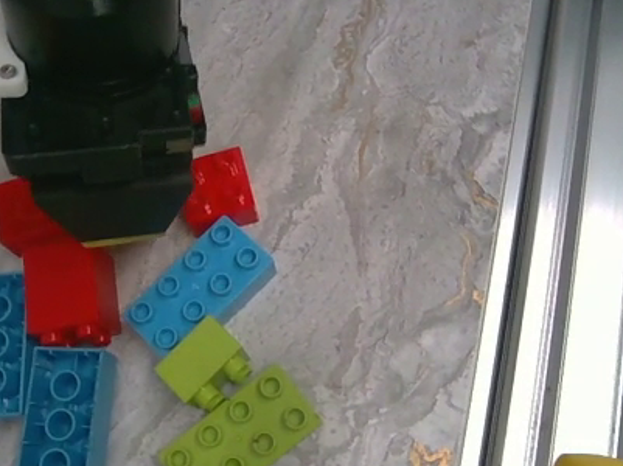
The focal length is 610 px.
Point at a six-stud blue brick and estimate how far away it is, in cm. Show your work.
Location: (201, 286)
Edge pixels: (148, 343), (252, 241)
Apparent size = √((252 − 148)² + (343 − 241)²) = 146 px
Real size ≈ 6.3 cm
Depth = focal length × real size ÷ apparent size = 610 × 6.3 ÷ 146 = 26.3 cm
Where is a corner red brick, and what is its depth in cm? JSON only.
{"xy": [224, 187], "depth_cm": 27.8}
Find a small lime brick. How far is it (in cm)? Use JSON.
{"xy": [201, 361], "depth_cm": 24.1}
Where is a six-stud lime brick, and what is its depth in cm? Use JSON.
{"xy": [240, 438], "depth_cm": 24.9}
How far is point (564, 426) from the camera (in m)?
0.244
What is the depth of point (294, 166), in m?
0.297
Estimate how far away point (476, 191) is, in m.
0.279
